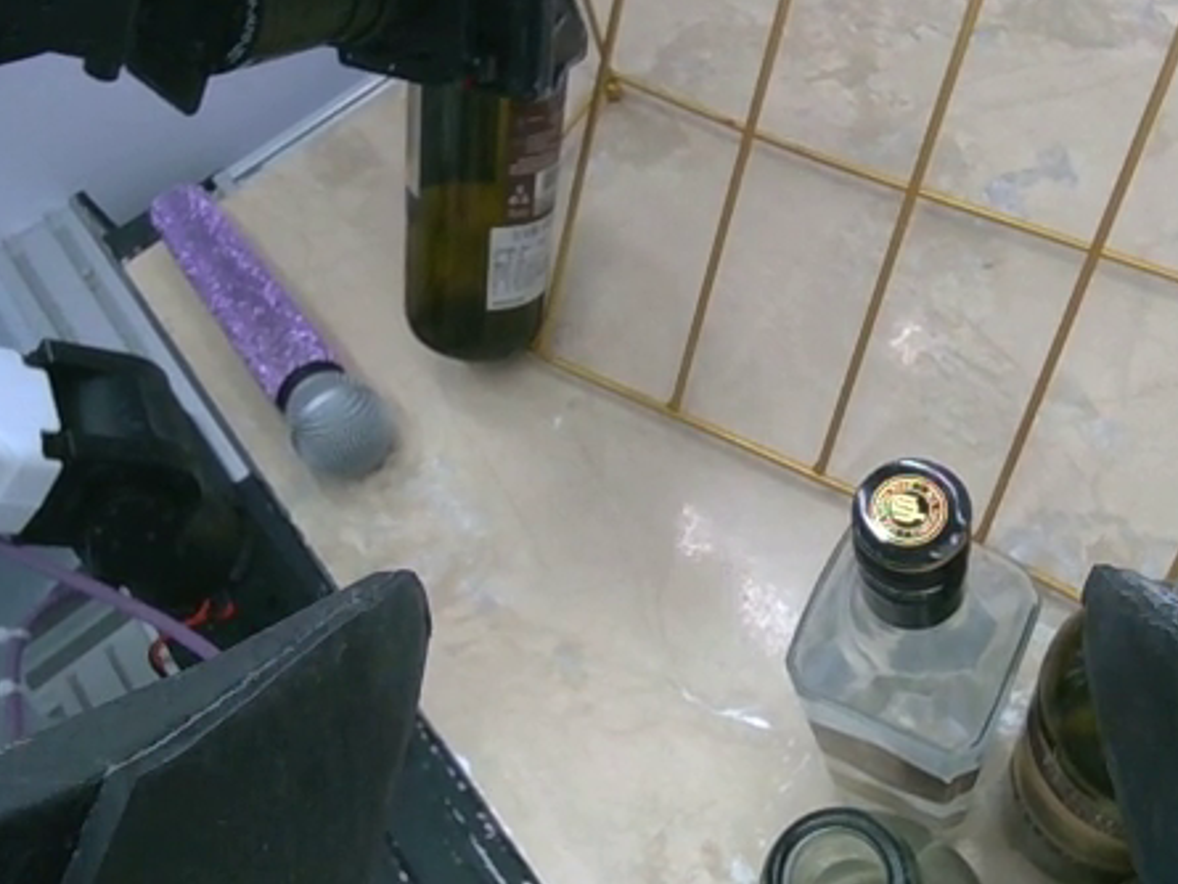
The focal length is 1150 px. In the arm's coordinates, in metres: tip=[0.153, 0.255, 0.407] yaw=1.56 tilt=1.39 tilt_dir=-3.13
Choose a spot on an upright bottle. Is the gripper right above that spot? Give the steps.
Upright bottle: at (485, 202)
Where the gripper would land: (811, 839)
Offset right in the picture ≈ -0.159 m
Offset up in the picture ≈ 0.340 m
Picture right, in the arm's axes = (cos(yaw), sin(yaw)) = (cos(1.56), sin(1.56)) = (0.011, 1.000)
Picture up, in the arm's axes = (-sin(yaw), cos(yaw)) = (-1.000, 0.011)
Move = offset right · picture right + offset up · picture up = -0.159 · (0.011, 1.000) + 0.340 · (-1.000, 0.011) = (-0.342, -0.155) m
Goal = tip + move = (0.153, 0.255) + (-0.342, -0.155) = (-0.189, 0.100) m
Distance to move = √((-0.342)² + (-0.155)²) = 0.375 m
Lined up (within 0.02 m)? 0.375 ≥ 0.02, so no
